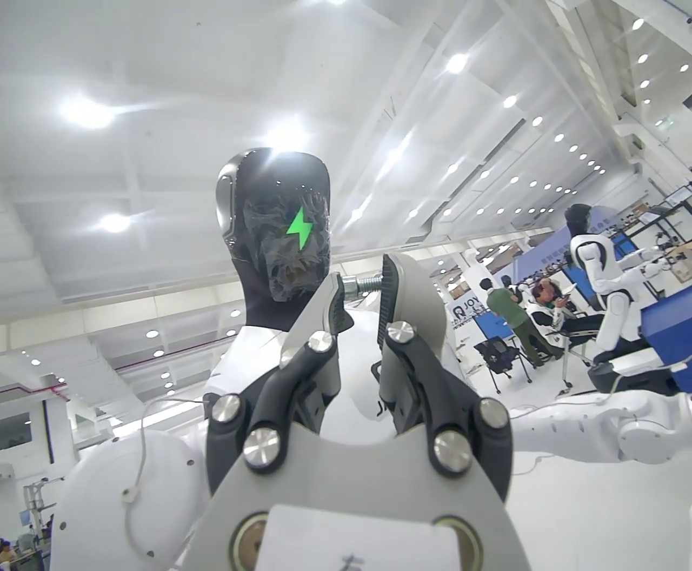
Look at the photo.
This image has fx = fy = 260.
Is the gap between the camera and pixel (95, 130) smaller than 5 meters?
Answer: yes
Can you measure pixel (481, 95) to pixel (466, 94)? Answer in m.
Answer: 0.32 meters
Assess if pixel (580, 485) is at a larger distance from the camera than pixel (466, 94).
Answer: no
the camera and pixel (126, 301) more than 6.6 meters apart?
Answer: no
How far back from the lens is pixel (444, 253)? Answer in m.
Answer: 6.41 meters
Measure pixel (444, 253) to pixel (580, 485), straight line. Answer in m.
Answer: 5.29 meters
